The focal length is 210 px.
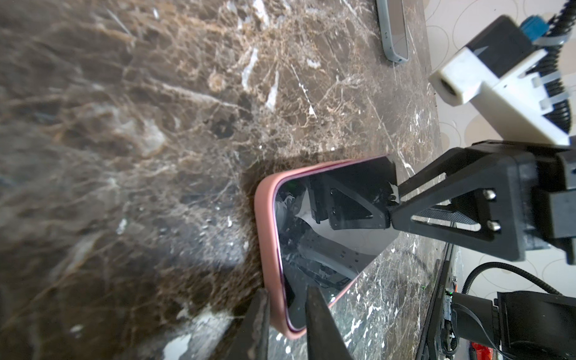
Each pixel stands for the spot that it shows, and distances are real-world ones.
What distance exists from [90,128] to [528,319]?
0.47m

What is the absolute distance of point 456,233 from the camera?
156 mm

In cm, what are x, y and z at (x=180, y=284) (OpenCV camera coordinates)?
(-3.8, 3.5, 7.4)

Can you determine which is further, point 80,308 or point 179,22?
point 179,22

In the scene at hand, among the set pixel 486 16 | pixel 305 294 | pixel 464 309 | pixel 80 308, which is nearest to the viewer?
pixel 80 308

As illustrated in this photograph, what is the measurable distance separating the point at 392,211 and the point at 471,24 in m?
0.55

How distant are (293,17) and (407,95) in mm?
251

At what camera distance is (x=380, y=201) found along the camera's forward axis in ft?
0.58

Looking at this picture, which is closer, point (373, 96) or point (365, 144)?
point (365, 144)

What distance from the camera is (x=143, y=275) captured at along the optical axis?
6.7cm

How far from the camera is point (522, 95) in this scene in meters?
0.14

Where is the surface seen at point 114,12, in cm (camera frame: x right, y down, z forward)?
(-5.5, -5.0, 6.7)

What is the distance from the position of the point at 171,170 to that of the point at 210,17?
0.212ft

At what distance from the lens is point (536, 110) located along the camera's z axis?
13.5 centimetres

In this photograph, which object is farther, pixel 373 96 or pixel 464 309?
pixel 464 309

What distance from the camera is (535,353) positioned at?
259mm

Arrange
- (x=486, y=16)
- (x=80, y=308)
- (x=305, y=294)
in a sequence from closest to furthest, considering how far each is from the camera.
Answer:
1. (x=80, y=308)
2. (x=305, y=294)
3. (x=486, y=16)

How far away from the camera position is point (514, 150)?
0.470 ft

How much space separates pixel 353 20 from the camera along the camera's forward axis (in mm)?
194

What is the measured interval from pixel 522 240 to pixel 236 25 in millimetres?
208

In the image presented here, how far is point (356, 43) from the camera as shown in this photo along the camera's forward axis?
19.6 cm

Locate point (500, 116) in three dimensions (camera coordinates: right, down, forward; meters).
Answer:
(0.156, -0.043, 0.154)

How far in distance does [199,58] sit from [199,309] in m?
0.09
